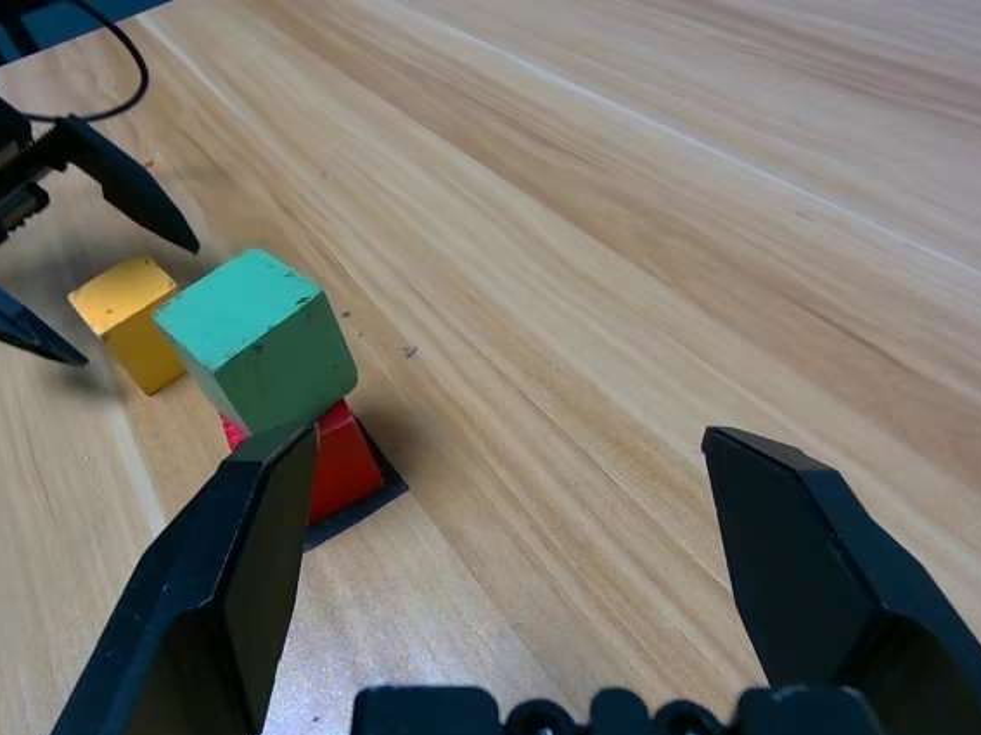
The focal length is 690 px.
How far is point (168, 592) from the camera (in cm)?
8.1
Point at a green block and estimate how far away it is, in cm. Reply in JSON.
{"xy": [253, 332], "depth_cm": 18.8}
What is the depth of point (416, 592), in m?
0.218
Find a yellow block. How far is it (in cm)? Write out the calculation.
Pixel: (115, 303)
Opposite edges: (107, 349), (175, 293)
Size in pixels = √((175 - 107)² + (349 - 293)²) = 88 px
Real size ≈ 3.6 cm
Distance = focal length · real size / size in pixels = 690 · 3.6 / 88 = 28.2 cm
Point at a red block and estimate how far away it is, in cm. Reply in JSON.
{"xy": [346, 474], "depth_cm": 23.2}
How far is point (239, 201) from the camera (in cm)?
39.5
